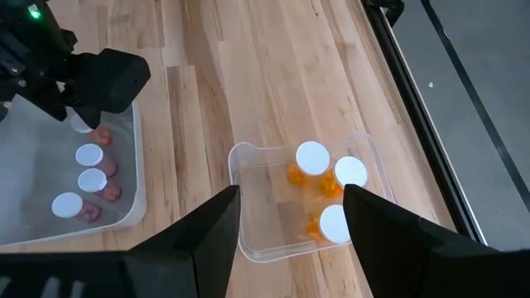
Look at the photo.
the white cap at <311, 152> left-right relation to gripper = right
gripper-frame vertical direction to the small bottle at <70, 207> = down
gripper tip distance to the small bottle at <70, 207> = 28.0 centimeters
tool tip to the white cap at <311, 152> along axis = 22.6 centimeters
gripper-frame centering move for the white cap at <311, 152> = right: 4.1 centimeters / down: 7.1 centimeters
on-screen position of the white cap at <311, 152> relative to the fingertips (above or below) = above
